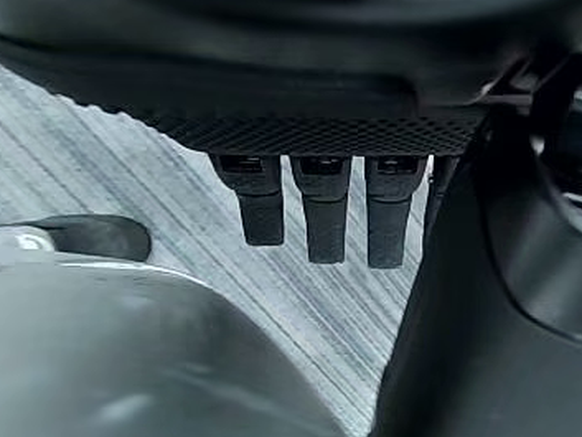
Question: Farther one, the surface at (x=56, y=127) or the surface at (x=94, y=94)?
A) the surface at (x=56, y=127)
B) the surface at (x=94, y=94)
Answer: A

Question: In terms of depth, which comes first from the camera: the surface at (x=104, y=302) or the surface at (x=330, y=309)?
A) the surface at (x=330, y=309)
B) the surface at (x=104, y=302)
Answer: B

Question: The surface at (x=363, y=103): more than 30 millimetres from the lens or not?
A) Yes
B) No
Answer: A

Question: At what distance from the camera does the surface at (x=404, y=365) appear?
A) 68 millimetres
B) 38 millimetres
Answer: A

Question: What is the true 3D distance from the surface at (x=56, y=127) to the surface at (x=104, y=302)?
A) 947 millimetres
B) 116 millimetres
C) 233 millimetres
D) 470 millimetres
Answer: D

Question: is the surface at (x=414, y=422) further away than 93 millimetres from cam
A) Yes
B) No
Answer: B

